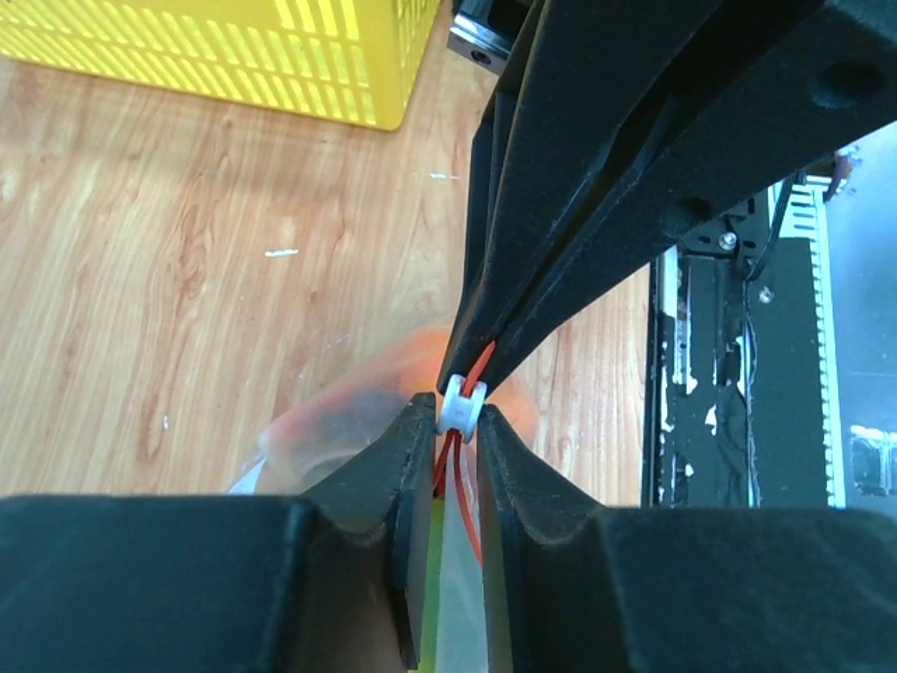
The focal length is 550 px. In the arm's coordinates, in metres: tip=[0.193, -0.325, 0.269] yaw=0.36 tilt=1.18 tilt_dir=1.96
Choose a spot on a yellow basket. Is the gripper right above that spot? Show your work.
Yellow basket: pixel (331, 59)
Going straight down, the gripper lands at: (454, 409)
Error right in the image ≈ -0.101 m
Error up in the image ≈ 0.266 m
Image right, in the arm's axes = (cos(yaw), sin(yaw)) = (cos(0.36), sin(0.36)) = (0.936, 0.352)
Image up, in the arm's axes = (-sin(yaw), cos(yaw)) = (-0.352, 0.936)
Move = error right × image right + error up × image up = -0.101 × (0.936, 0.352) + 0.266 × (-0.352, 0.936) = (-0.188, 0.213) m
Goal = tip + move = (0.193, -0.325) + (-0.188, 0.213) = (0.005, -0.112) m
Distance to move = √((-0.188)² + 0.213²) = 0.284 m
Lined up (within 0.02 m)? 0.284 ≥ 0.02, so no
